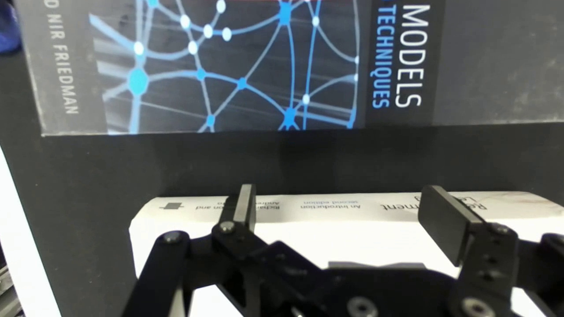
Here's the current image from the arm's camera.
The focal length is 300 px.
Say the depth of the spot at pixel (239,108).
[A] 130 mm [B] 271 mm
[A]

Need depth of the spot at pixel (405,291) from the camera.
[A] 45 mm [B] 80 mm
[B]

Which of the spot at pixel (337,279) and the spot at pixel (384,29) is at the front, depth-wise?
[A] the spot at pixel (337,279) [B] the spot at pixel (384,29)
[A]

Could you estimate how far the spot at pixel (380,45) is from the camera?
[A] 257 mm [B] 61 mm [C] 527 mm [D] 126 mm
[D]

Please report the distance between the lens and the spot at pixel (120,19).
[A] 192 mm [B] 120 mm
[B]

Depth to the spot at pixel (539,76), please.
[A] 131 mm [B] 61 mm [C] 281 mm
[A]

